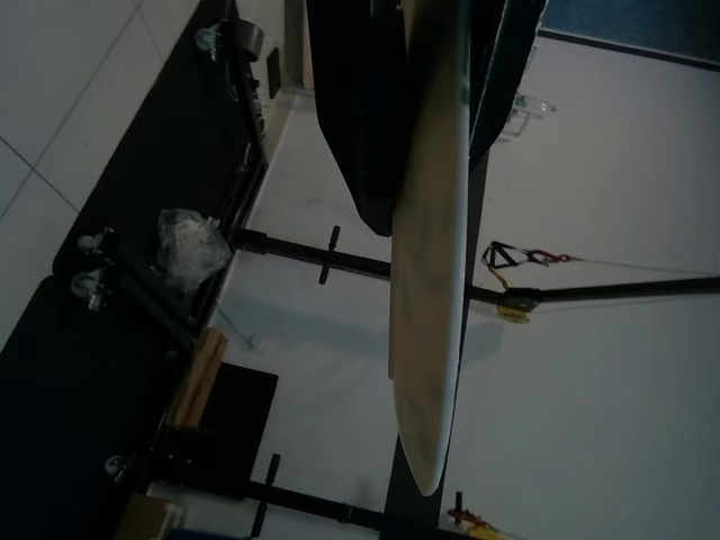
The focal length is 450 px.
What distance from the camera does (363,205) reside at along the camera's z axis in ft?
0.299

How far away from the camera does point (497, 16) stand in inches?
2.45

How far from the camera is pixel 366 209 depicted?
0.093m
